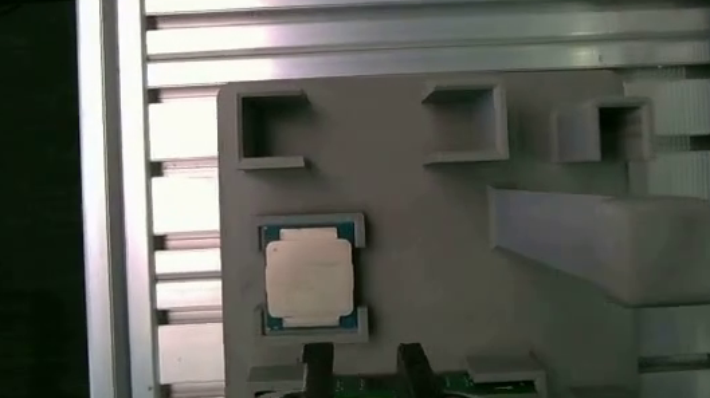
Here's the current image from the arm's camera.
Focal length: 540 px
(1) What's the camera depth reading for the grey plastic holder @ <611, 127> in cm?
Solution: 27cm
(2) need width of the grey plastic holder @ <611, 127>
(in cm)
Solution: 5cm
